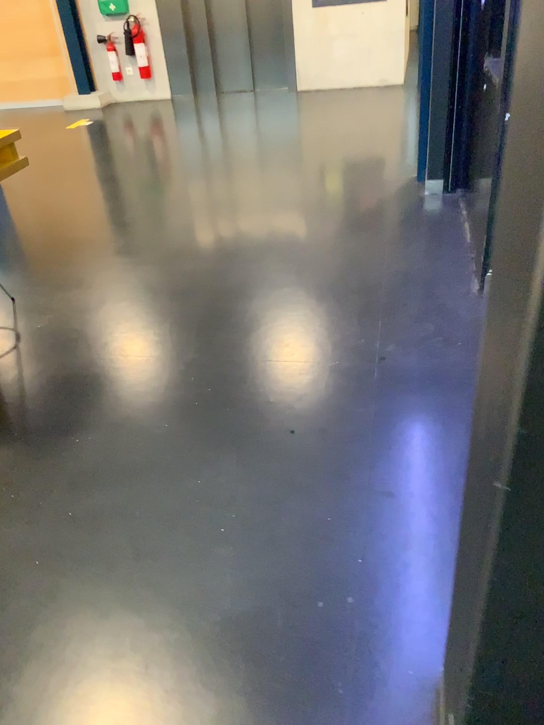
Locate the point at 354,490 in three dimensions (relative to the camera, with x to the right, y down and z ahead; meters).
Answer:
(0.24, 0.39, 1.75)

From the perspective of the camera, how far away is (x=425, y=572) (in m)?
1.49

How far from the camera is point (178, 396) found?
2.21 m

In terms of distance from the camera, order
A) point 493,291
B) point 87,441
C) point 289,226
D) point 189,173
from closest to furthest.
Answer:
point 493,291 → point 87,441 → point 289,226 → point 189,173

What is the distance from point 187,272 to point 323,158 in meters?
1.98

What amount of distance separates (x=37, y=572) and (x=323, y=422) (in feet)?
3.16

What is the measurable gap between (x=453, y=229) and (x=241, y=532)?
225 cm

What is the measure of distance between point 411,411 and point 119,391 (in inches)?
42.3

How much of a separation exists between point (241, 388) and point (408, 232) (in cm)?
156

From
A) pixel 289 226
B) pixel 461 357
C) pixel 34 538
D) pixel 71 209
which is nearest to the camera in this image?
pixel 34 538

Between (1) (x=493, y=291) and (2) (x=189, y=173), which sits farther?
(2) (x=189, y=173)

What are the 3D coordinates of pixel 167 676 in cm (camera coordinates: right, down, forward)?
(-23, 71, 133)

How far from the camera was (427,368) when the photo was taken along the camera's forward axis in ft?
7.21

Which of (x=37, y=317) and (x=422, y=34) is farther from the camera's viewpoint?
(x=422, y=34)

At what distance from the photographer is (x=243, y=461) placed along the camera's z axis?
6.20ft

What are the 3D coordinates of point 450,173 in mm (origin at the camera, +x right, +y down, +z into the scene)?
(1133, -1147, 3793)

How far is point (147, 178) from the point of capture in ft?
14.9

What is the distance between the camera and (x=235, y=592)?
149 cm

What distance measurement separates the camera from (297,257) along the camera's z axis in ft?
10.2

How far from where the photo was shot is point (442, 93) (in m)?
3.59

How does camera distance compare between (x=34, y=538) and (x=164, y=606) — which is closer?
(x=164, y=606)

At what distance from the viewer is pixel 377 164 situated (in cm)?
434

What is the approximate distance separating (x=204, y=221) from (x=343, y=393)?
1959 mm
